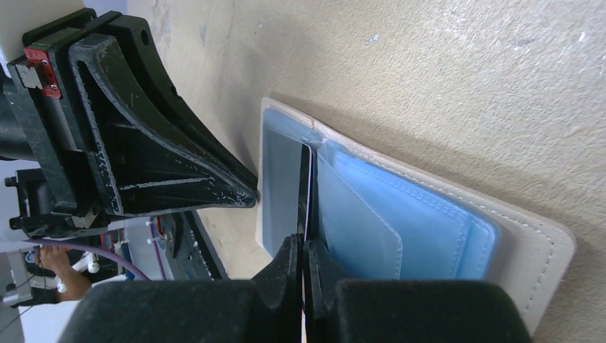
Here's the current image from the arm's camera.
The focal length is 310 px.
[request] So how far away from us is the desk near (464,71) in this picture? No need to be exact.
[reply] 10 centimeters
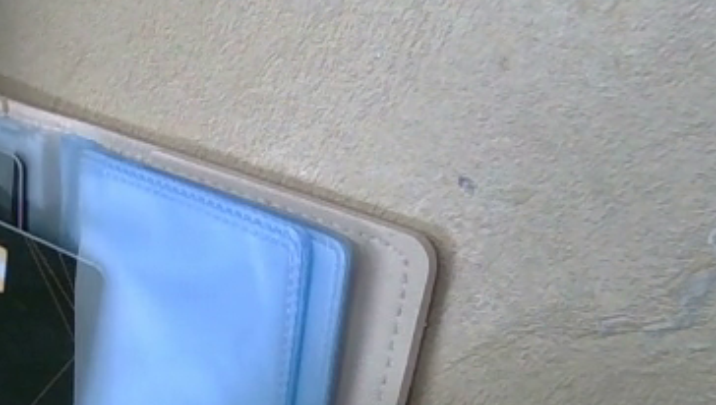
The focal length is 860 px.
[request] So how far away from us is the open card holder near (193,321) in this picture? No need to be exact.
[reply] 15 centimeters
